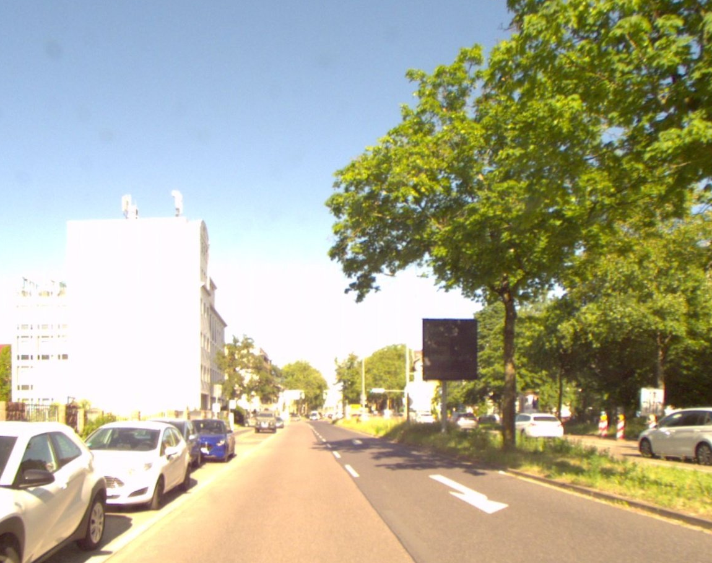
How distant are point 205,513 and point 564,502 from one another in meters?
6.13

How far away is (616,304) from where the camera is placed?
38010 millimetres

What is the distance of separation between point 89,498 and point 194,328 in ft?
180

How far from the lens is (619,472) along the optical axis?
1218 centimetres

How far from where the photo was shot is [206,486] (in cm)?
1232

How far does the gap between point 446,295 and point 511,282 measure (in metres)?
2.20

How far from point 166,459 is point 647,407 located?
106 ft

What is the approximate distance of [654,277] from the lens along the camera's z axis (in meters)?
38.8

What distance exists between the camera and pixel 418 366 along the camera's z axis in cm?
3092

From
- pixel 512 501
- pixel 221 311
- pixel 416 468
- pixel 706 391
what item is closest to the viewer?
pixel 512 501

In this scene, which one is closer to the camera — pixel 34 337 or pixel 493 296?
pixel 493 296

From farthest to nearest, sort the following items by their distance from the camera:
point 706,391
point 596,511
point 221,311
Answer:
point 221,311
point 706,391
point 596,511

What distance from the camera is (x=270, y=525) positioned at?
25.8 feet

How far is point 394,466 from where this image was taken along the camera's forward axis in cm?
1611

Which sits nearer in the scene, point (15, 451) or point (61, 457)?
point (15, 451)

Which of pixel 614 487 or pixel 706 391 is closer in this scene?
pixel 614 487

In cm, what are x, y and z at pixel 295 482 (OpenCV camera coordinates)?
(-151, 482, 1298)

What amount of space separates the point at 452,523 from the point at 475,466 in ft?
26.0

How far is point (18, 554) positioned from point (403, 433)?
24191 millimetres

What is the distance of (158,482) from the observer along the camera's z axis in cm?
858

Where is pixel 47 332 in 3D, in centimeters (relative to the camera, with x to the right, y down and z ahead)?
(-3658, 571, 6357)

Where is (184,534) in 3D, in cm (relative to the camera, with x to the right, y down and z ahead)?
(-248, 356, 734)

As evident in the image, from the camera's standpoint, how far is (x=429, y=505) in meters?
9.34
